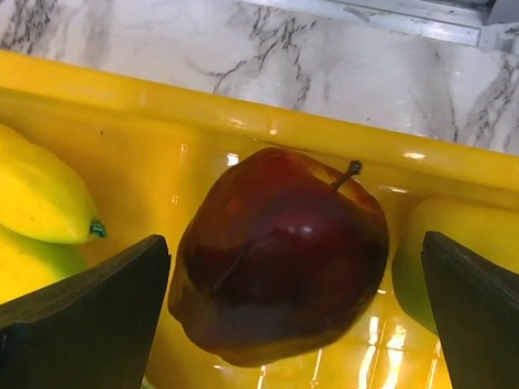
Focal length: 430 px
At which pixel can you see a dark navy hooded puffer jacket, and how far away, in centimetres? I can't answer that: there isn't a dark navy hooded puffer jacket in the photo.
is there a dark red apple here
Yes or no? yes
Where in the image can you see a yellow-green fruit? <507, 252>
